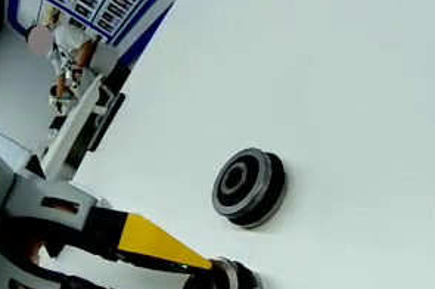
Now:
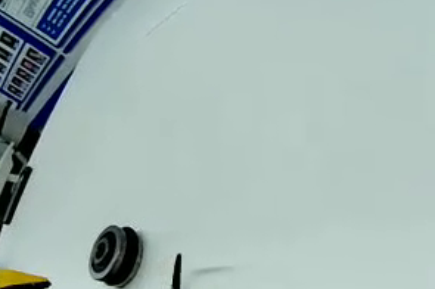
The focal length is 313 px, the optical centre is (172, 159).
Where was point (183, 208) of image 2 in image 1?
[348, 136]
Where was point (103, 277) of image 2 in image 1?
[235, 213]
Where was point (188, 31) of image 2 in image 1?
out of view
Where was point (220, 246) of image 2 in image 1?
[404, 187]
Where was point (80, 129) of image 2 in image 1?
[188, 53]
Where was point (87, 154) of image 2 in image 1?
[199, 77]
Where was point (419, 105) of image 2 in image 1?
out of view
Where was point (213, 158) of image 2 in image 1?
[384, 82]
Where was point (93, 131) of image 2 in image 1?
[206, 55]
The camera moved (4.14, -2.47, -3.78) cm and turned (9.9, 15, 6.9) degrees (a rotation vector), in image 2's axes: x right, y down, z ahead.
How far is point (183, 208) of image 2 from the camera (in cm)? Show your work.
Match in image 1: (348, 136)
Lens distortion: too large to triangulate
Depth ≈ 19.5 cm
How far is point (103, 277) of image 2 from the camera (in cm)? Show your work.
Match in image 1: (235, 213)
Lens distortion: too large to triangulate
Depth ≈ 19.3 cm
